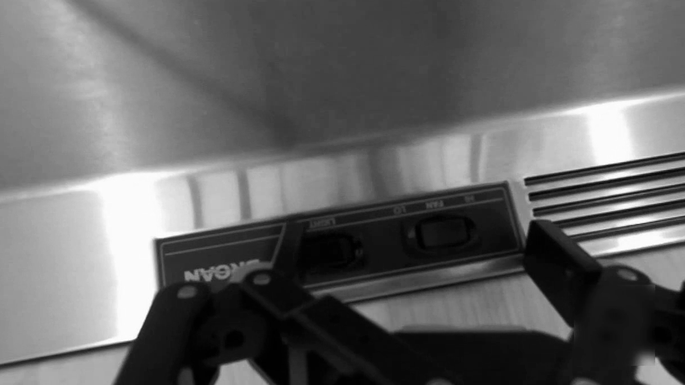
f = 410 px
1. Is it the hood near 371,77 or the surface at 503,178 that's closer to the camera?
The hood near 371,77
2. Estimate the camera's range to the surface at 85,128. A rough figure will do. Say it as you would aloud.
One hundred forty-two millimetres
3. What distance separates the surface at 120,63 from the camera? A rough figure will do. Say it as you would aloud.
One hundred twenty-one millimetres
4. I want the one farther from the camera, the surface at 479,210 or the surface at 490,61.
The surface at 479,210
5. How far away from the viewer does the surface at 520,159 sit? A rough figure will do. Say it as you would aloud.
One hundred seventy-four millimetres
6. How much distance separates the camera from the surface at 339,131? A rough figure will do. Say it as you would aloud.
One hundred sixty-seven millimetres
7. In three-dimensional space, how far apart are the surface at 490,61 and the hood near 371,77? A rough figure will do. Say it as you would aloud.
Forty-two millimetres
